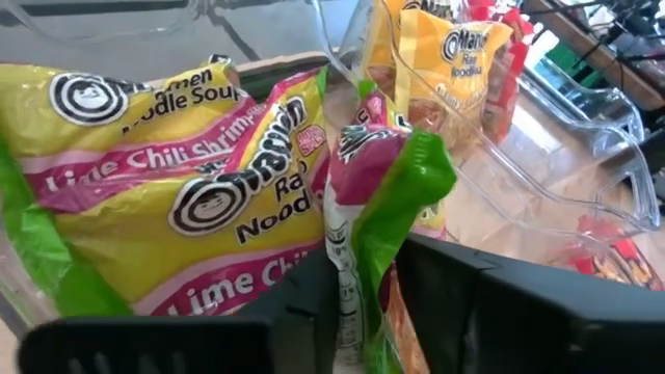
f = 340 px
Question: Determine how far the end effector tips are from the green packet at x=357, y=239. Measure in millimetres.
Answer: 25 millimeters

